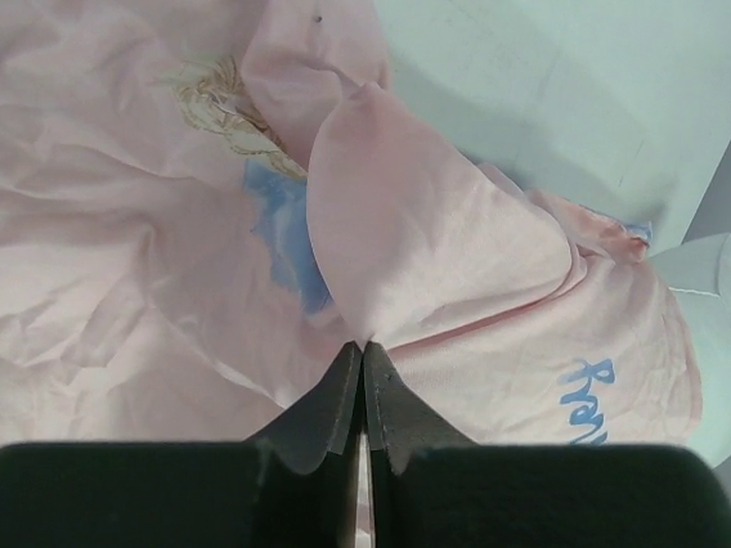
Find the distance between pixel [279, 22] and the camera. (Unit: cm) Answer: About 26.4 cm.
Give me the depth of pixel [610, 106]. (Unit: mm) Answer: 515 mm.
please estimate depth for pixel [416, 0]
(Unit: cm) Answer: The camera is 32.1 cm from pixel [416, 0].
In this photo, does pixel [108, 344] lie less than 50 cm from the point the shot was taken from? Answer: yes
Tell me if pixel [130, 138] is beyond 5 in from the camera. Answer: yes
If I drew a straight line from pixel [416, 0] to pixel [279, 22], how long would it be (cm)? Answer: My estimate is 10.4 cm.
